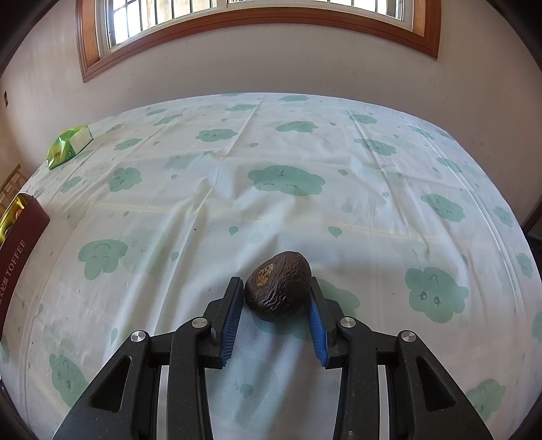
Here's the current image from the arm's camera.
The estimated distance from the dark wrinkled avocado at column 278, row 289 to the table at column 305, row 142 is 21.1 centimeters.
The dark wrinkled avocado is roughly 3.9 centimeters across.
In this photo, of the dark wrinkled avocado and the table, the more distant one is the table.
